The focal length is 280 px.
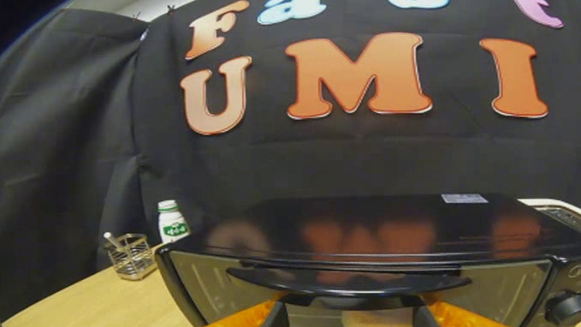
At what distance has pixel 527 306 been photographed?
0.347ft

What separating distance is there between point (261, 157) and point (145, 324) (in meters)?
0.610

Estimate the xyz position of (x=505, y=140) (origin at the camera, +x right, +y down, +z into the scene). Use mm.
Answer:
(536, -89, 546)

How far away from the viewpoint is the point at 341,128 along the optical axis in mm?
720

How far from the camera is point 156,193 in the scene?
1.037 meters

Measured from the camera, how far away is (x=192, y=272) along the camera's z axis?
0.200 m

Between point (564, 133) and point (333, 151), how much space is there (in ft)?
2.211

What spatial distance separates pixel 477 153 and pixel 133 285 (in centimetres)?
89.9

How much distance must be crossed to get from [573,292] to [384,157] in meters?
0.608

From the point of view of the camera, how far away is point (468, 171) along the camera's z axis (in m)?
0.593

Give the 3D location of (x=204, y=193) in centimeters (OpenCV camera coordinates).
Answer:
(-31.1, 11.0, 94.4)

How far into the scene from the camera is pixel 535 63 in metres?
0.482

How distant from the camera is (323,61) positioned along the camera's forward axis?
0.718m

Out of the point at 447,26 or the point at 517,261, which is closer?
the point at 517,261

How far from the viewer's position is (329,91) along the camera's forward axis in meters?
0.721

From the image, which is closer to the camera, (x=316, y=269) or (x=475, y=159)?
(x=316, y=269)
